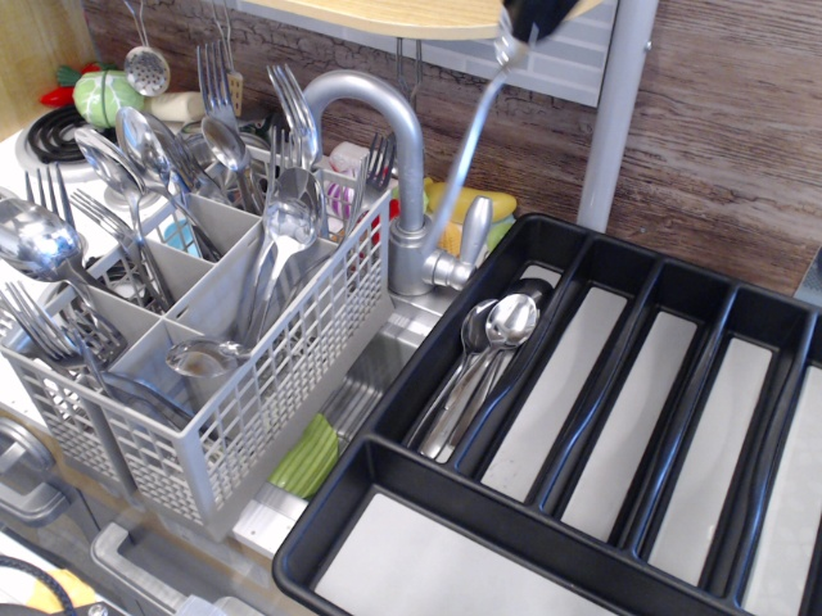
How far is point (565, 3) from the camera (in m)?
0.394
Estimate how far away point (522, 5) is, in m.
0.388
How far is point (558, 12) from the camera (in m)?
0.400
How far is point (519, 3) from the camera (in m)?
0.386
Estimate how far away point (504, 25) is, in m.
0.402
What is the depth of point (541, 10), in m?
0.413
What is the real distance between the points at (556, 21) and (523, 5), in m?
0.027
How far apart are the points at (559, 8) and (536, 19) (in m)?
0.025
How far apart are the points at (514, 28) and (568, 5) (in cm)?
2.9
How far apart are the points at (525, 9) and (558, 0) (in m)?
0.017
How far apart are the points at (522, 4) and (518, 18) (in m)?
0.011
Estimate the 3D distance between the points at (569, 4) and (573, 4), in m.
0.002
